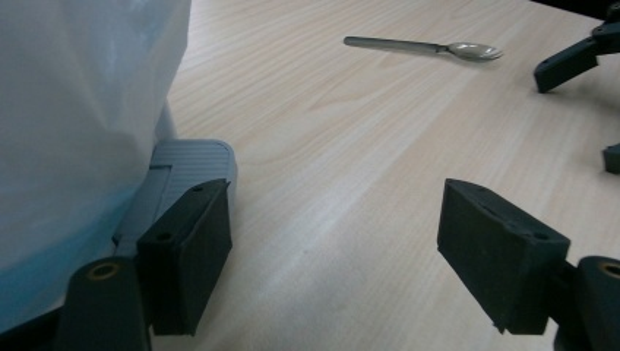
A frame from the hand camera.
The spoon @ (x=424, y=47) vs the spot at pixel (x=334, y=164), which is nearer the lens?
=> The spot at pixel (x=334, y=164)
The spot at pixel (x=331, y=205) vs the spot at pixel (x=331, y=66), which is nearer the lens?
=> The spot at pixel (x=331, y=205)
The spot at pixel (x=509, y=239) vs the spot at pixel (x=299, y=163), which is nearer the lens?
=> The spot at pixel (x=509, y=239)
The spot at pixel (x=239, y=145) vs the spot at pixel (x=342, y=50), which is nearer the lens?
=> The spot at pixel (x=239, y=145)
What is the true 3D distance from the spoon @ (x=424, y=47) to the spot at pixel (x=299, y=163)?
=> 18.1 cm
I'm wondering how far the spot at pixel (x=342, y=50) is from the spot at pixel (x=331, y=66).
=> 3.0 cm
